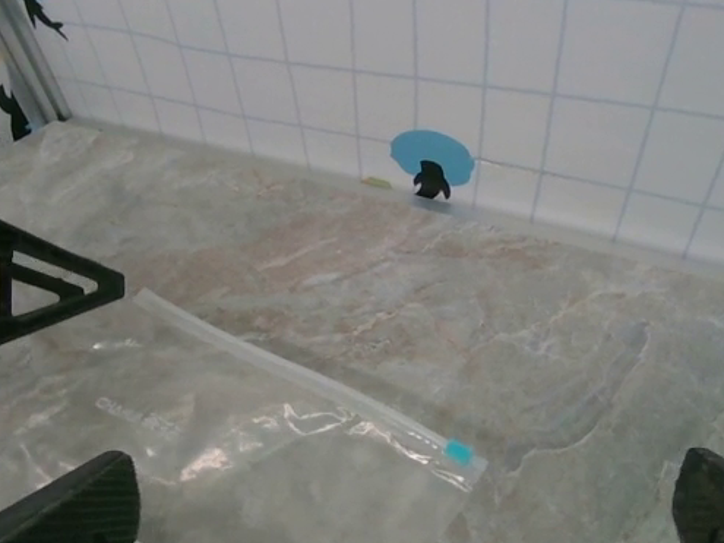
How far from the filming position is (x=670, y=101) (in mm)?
421

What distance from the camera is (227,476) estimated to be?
0.37 meters

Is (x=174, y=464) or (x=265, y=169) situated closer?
(x=174, y=464)

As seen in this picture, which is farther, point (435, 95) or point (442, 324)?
point (435, 95)

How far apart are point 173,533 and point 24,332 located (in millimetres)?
145

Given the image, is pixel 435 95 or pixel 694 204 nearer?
pixel 694 204

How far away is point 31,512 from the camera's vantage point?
0.240ft

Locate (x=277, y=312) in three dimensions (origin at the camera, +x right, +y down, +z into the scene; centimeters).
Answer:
(-6.8, 3.3, 47.0)

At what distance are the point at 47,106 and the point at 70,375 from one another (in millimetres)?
519

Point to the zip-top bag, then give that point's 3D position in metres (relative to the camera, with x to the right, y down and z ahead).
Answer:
(256, 426), at (-0.071, 0.105, 0.392)

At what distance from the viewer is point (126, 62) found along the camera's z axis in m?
0.70

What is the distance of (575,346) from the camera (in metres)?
0.41

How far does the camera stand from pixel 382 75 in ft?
1.76

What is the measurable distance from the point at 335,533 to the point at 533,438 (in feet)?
0.45

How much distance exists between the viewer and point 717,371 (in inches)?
15.01

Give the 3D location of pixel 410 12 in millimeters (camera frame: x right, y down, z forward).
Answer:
(41, -219, 482)

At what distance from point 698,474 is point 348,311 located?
38.3cm

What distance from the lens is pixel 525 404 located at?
38.0 cm
